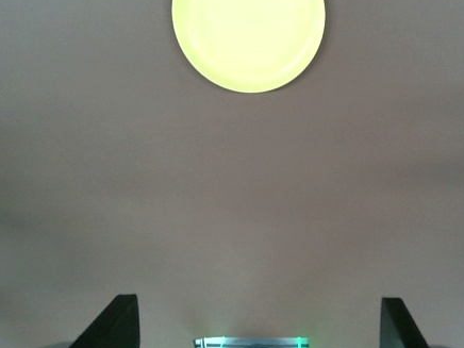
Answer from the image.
**Question:** How far forward is the yellow plate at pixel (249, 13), measured from the fingertips along where the gripper points?
**Answer:** 369 millimetres

**Question:** For a straight-on approach to the yellow plate, what lateral and vertical repositioning does the gripper need first?
**Answer:** 37 millimetres left / 197 millimetres up

